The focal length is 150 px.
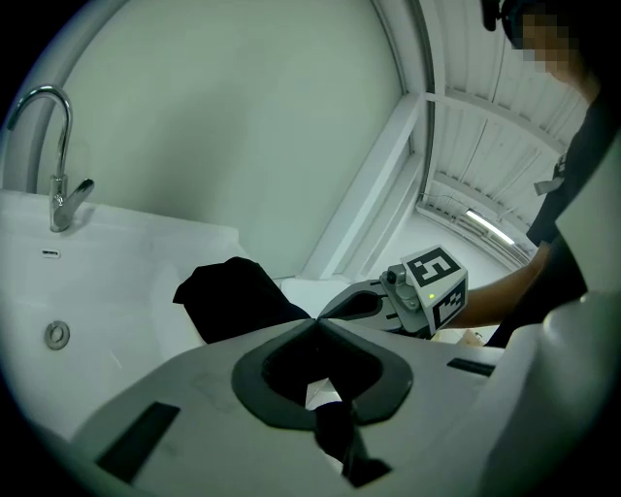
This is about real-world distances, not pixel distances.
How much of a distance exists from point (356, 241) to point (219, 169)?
171.5 centimetres

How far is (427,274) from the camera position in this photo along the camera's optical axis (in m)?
0.145

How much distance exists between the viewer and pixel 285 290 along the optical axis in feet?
2.199

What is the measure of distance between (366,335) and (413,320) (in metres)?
0.109

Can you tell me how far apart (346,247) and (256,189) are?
896 millimetres

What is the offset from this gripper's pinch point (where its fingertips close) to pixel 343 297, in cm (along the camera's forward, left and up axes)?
(9.5, -3.9, -2.0)

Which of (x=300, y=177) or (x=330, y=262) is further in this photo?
(x=330, y=262)

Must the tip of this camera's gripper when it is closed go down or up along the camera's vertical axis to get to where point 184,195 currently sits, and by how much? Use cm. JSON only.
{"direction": "up", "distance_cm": 23.1}

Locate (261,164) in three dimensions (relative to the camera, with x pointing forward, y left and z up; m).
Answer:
(0.553, 0.206, 0.350)

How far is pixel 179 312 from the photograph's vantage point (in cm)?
18.3

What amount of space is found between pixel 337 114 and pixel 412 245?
3.865 m

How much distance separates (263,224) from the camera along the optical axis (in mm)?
742

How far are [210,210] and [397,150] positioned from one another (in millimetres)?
1413

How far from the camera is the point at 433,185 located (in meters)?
2.330

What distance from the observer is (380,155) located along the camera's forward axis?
1.004 meters

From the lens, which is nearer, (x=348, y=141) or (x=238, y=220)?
(x=238, y=220)

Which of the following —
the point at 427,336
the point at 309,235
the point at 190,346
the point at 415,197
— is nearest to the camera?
the point at 427,336

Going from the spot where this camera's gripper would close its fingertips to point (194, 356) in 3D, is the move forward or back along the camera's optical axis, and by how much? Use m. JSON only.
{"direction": "back", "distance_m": 0.064}

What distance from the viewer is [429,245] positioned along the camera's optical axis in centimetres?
326.0

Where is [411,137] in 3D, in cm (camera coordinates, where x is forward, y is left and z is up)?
(144.9, -135.1, 147.3)

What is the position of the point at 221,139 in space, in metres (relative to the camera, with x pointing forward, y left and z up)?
(0.385, 0.301, 0.368)

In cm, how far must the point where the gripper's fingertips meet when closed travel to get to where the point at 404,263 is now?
14.3

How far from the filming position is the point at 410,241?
3.472 m

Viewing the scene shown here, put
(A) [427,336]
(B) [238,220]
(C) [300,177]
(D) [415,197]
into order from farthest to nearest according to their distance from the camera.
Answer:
(D) [415,197] > (C) [300,177] > (B) [238,220] > (A) [427,336]

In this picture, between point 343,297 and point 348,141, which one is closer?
point 343,297

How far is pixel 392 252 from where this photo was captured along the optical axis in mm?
3649

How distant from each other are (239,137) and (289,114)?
25.2 centimetres
